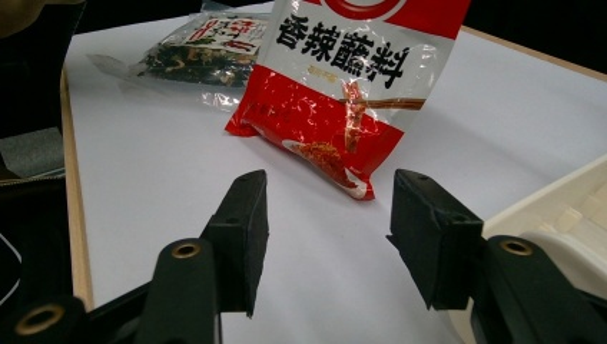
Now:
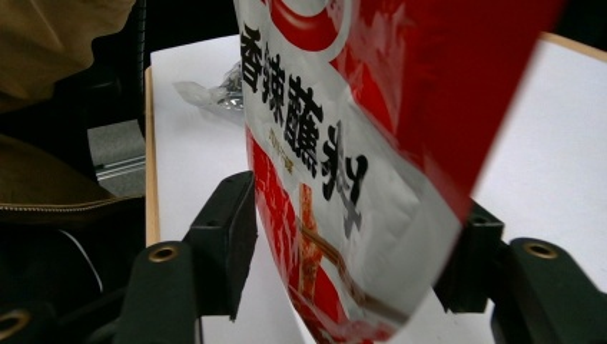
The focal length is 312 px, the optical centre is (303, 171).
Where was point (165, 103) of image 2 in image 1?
[81, 82]
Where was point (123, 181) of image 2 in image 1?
hidden
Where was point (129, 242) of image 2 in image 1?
[50, 220]
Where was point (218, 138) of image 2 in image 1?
[140, 107]
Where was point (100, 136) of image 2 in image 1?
[11, 150]
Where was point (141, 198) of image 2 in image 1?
[61, 180]
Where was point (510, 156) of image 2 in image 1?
hidden
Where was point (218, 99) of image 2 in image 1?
[137, 72]
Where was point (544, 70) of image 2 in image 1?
hidden
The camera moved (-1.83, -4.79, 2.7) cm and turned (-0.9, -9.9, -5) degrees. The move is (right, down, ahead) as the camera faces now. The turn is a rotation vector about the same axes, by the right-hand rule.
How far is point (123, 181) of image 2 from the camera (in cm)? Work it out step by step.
Match in image 1: hidden, so can't triangulate
Depth ≈ 126.3 cm
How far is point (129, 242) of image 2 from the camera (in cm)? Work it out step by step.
Match in image 1: (50, 220)
Lens distortion: small
Corrected for the turn = (50, 220) rotated by (0.9, 9.9, 5) degrees = (127, 192)
Parallax in y = 192 − 242 = -50 px
Pixels from centre = 192 − 171 = 21 px
Depth = (focal length × move down − pixels from centre × move ahead) / parallax = (312 × (-4.79) − 21 × 2.7) / (-50) = (-1494.48 − 56.7) / (-50) = -1551.18 / (-50) = 31.0 cm
